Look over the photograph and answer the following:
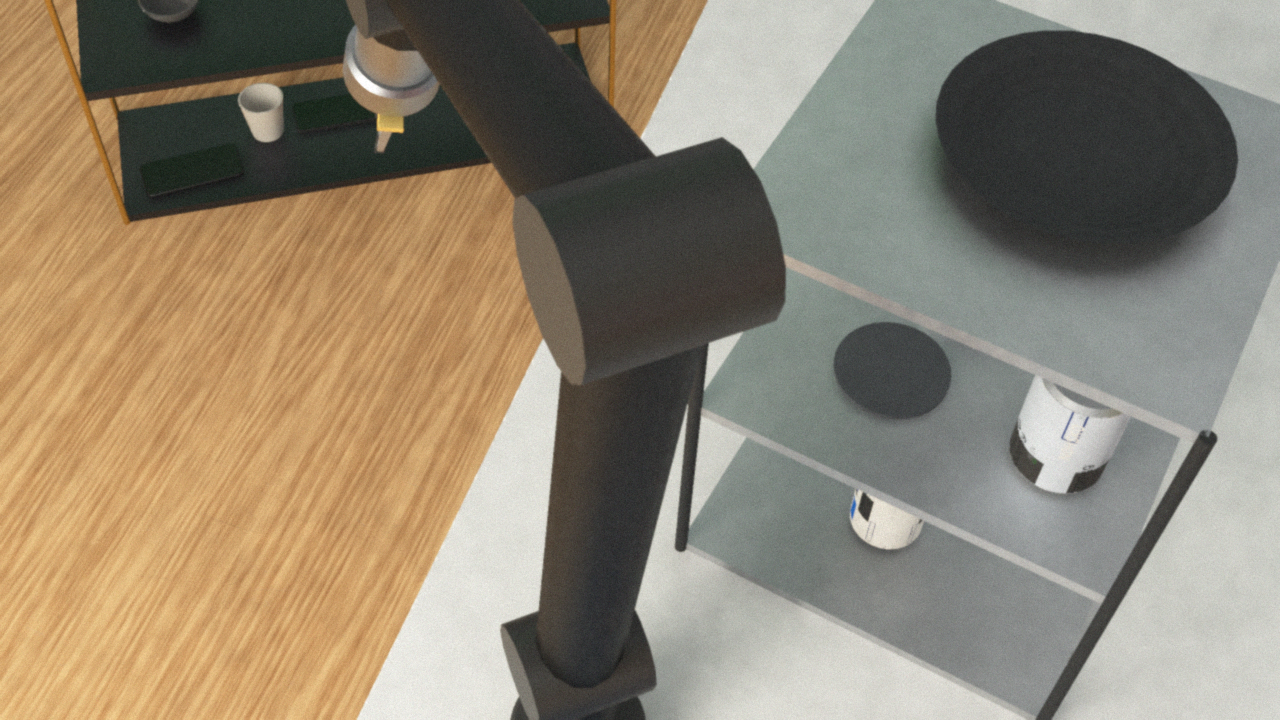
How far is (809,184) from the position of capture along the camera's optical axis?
1.062m

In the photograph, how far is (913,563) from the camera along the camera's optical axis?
136.9 centimetres

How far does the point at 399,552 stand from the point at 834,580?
0.942 m

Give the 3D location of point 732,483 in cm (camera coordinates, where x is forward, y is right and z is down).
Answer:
(141.4, 8.6, 11.4)

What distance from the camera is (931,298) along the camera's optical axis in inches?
39.51

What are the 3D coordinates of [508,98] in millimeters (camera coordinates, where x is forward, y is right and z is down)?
(750, -65, -128)

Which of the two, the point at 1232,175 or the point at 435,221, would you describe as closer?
the point at 1232,175

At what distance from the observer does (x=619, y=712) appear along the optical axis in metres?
1.250

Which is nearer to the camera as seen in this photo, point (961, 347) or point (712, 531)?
point (961, 347)

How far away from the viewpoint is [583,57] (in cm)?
276.8

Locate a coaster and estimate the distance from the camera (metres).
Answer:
(892, 370), 1.228 metres

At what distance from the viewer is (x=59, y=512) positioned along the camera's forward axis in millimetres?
2167

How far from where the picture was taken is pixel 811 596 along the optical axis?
4.417 feet

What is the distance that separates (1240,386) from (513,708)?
789 millimetres

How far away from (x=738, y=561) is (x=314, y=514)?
3.224ft

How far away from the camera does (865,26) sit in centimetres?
116.3

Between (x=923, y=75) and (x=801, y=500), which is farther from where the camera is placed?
(x=801, y=500)

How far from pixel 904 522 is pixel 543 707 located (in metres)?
0.399
